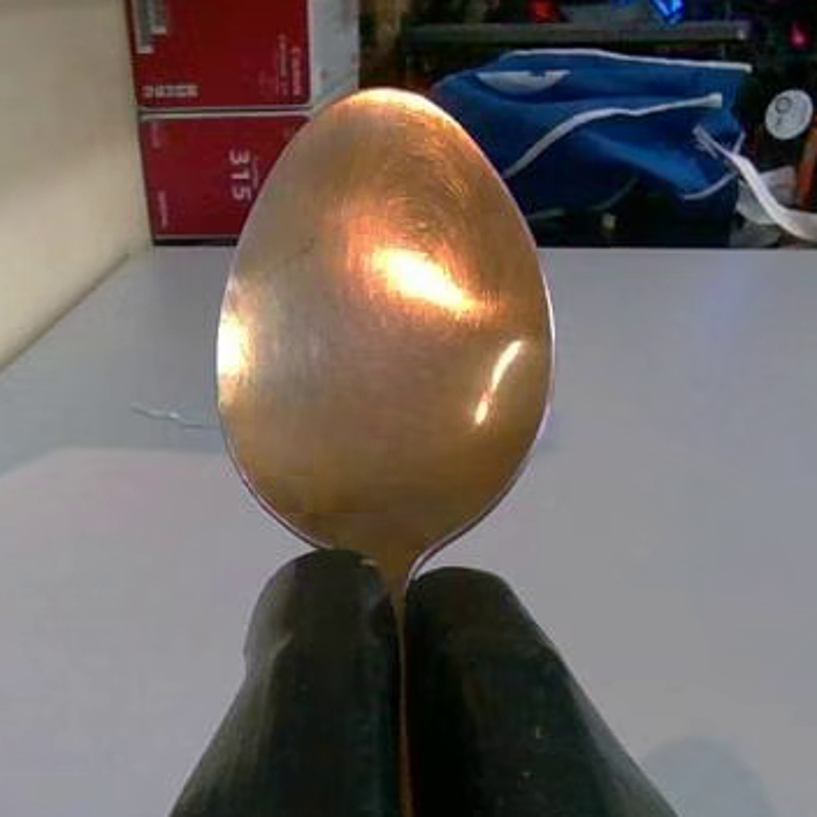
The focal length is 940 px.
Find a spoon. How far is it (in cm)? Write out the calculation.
Position in the image: (384, 316)
Opposite edges: (294, 533), (477, 147)
Span in pixels = sqrt((477 - 294)^2 + (533 - 147)^2) = 427 px
Physical span: about 5.5 cm
Distance = focal length * physical span / span in pixels = 940 * 5.5 / 427 = 12.1 cm
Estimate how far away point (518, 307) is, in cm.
11.8
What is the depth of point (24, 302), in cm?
61.9
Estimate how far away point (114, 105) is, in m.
0.771
